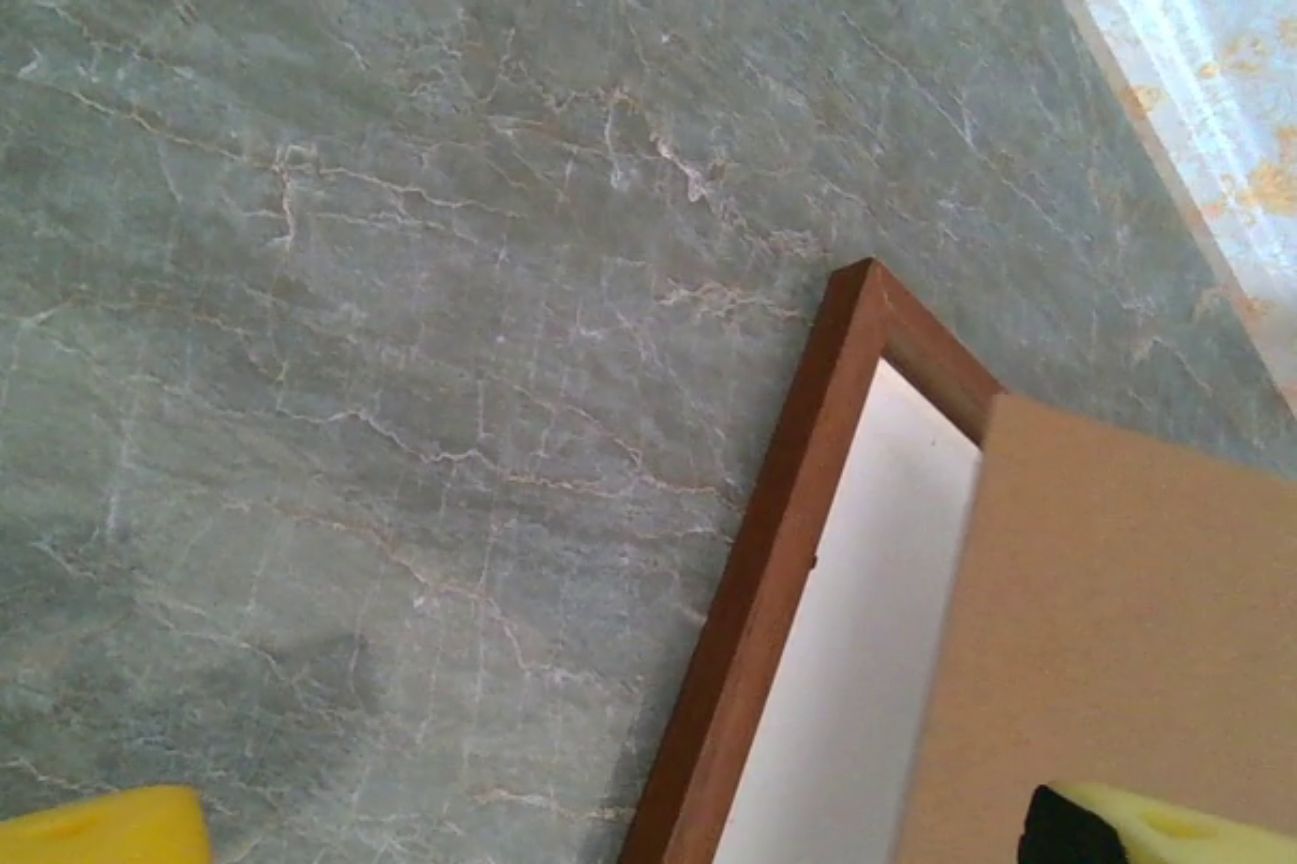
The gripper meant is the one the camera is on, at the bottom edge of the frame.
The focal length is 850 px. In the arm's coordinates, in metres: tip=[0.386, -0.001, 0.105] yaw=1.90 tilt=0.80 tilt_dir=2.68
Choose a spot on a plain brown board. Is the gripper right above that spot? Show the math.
Plain brown board: pixel (1117, 652)
Spot straight below the gripper: (343, 723)
Offset right in the image ≈ 0.161 m
Offset up in the image ≈ 0.008 m
Image right, in the arm's axes = (cos(yaw), sin(yaw)) = (cos(1.90), sin(1.90)) = (-0.323, 0.946)
Image up, in the arm's axes = (-sin(yaw), cos(yaw)) = (-0.946, -0.323)
Move = offset right · image right + offset up · image up = 0.161 · (-0.323, 0.946) + 0.008 · (-0.946, -0.323) = (-0.060, 0.150) m
New position = tip + move = (0.386, -0.001) + (-0.060, 0.150) = (0.326, 0.149) m
Length of the move = √((-0.060)² + 0.150²) = 0.162 m
Lined up (within 0.02 m)? 0.162 ≥ 0.02, so no
